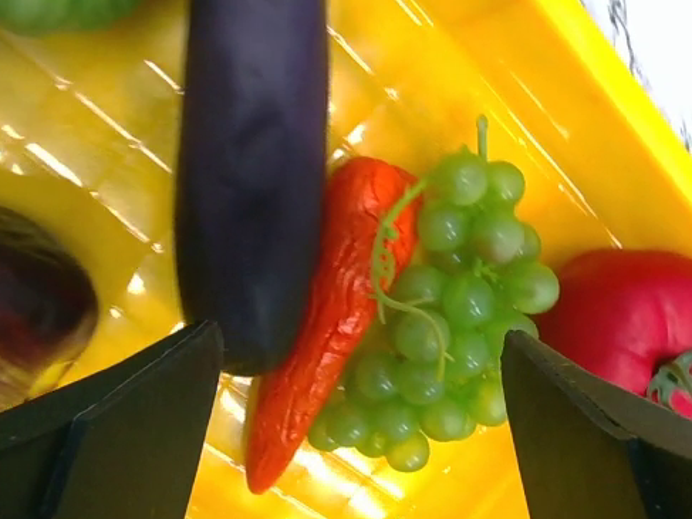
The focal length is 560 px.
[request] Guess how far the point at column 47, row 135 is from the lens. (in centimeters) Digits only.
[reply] 19.3
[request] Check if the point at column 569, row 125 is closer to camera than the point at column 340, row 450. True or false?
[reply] True
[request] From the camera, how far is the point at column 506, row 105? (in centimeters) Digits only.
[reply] 21.8
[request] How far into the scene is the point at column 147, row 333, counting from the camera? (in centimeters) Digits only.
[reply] 21.6
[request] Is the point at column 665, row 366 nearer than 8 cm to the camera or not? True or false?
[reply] False
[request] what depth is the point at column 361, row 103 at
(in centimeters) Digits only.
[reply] 21.1
